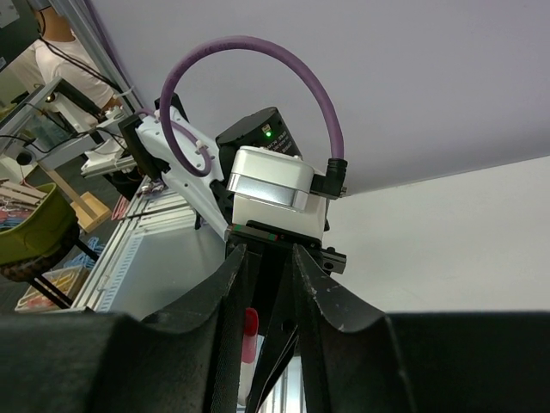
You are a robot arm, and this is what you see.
Could you estimate how far the spot at pixel (465, 196) is from the camera in centimeters? Leave out the unit.
64.3
Is it the spot at pixel (354, 263) or the spot at pixel (185, 126) that's closer to the camera?
spot at pixel (185, 126)
Can you measure the spot at pixel (354, 263) to the spot at pixel (352, 357) in centimeters? Leave out the unit.
59.2
Could you estimate how far the spot at pixel (289, 195) is from the camera in centimeters? Leave out the unit.
16.7
What's nearer the camera in this picture, the spot at pixel (352, 357) or the spot at pixel (517, 202)?
spot at pixel (352, 357)
Depth estimate for the spot at pixel (302, 21), please. Report lengths in centimeters. Leave out the unit.
57.2
distance from the spot at pixel (302, 21) to the spot at pixel (465, 196) in centimeters? Leave out the unit.
44.4
In three-dimensional space, how far apart are the spot at pixel (517, 202) and the spot at pixel (289, 195) in centimeters? Leave out the unit.
60.4
